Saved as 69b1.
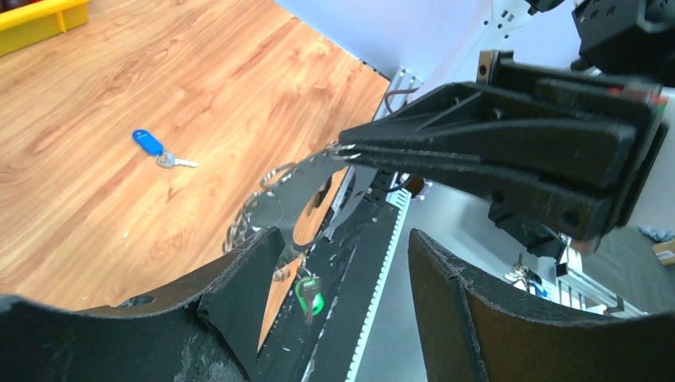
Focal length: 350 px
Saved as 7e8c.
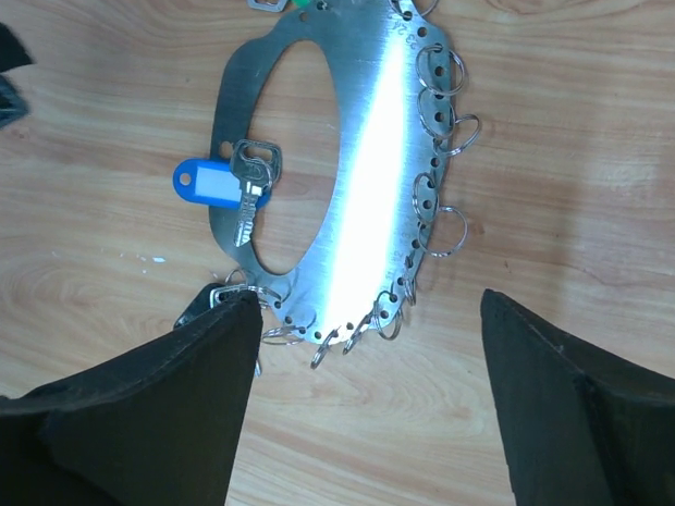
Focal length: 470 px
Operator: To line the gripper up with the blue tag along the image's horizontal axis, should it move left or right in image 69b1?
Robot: left
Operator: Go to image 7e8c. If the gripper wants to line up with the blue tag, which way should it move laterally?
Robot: left
